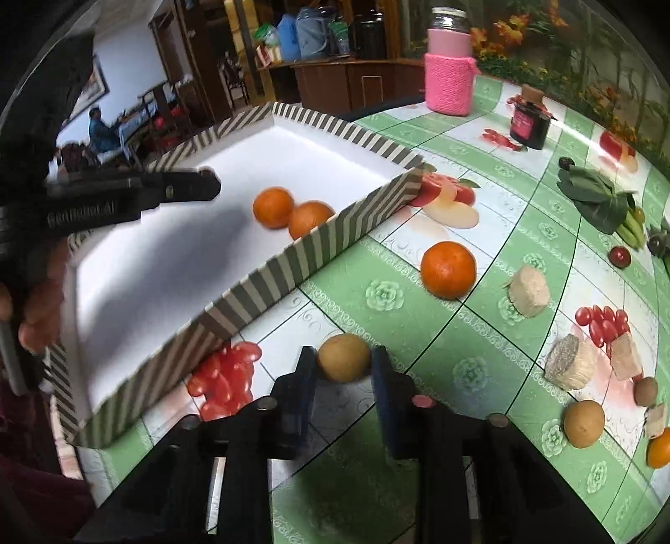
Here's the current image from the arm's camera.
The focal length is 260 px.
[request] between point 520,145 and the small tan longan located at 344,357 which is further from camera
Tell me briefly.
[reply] That's point 520,145.
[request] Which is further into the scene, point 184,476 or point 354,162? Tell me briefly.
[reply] It's point 354,162.
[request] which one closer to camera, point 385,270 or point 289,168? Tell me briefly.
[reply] Going with point 385,270.
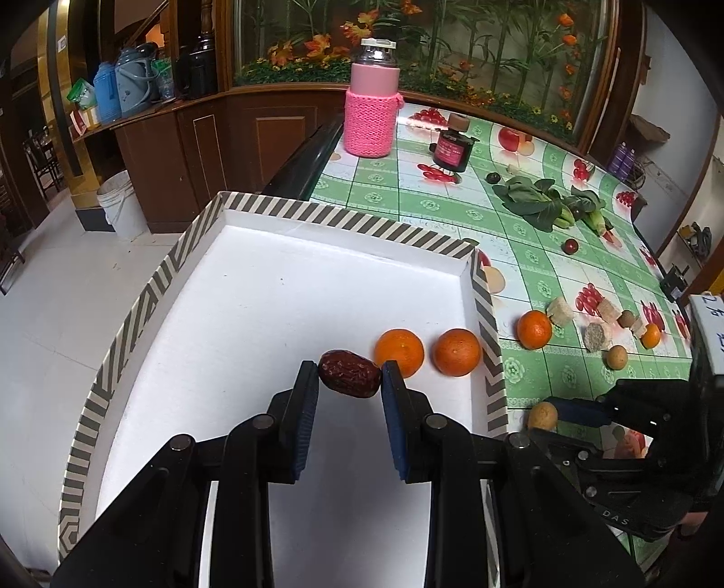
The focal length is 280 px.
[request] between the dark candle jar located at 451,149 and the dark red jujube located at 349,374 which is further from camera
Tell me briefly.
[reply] That's the dark candle jar.
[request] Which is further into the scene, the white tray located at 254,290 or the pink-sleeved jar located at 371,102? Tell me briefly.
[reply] It's the pink-sleeved jar.
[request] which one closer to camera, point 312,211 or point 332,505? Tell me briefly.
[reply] Going with point 332,505.
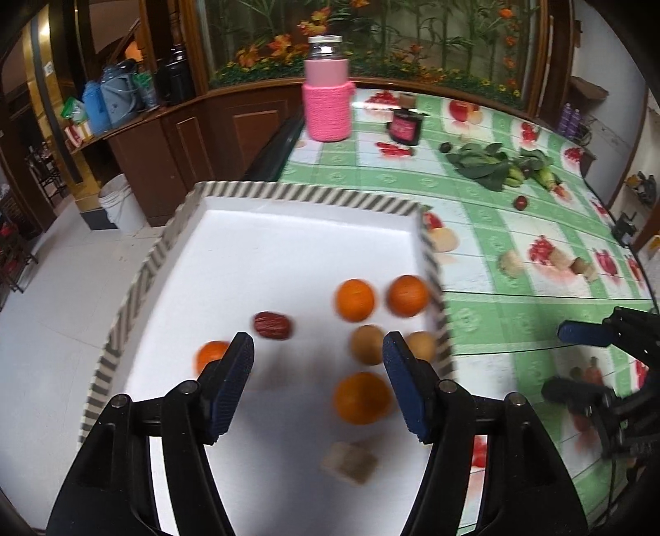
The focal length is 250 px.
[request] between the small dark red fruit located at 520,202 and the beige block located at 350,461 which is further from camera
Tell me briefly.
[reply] That's the small dark red fruit.
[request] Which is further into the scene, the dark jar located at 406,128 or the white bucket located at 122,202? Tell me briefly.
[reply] It's the white bucket.
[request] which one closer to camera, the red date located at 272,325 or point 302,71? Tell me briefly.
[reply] Going with the red date located at 272,325.
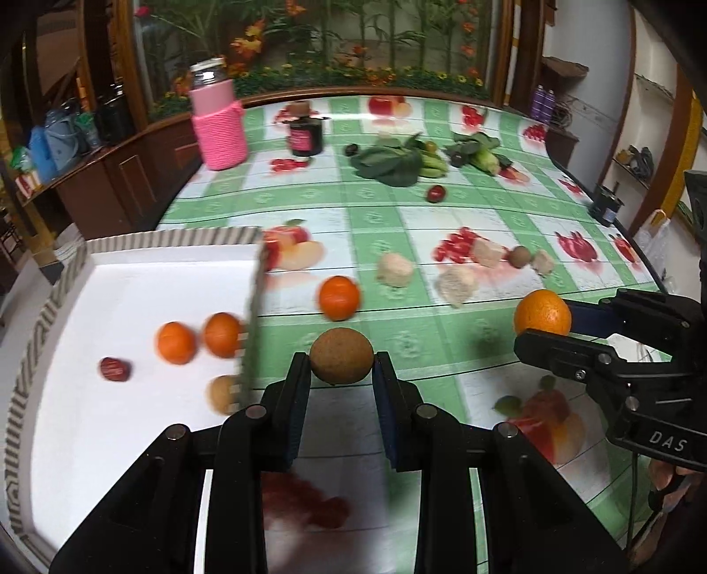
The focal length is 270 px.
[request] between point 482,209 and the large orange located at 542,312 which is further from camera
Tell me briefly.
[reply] That's point 482,209.
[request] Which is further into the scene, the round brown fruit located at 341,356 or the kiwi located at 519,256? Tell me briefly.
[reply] It's the kiwi.
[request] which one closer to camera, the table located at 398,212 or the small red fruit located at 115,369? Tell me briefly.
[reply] Going with the small red fruit.
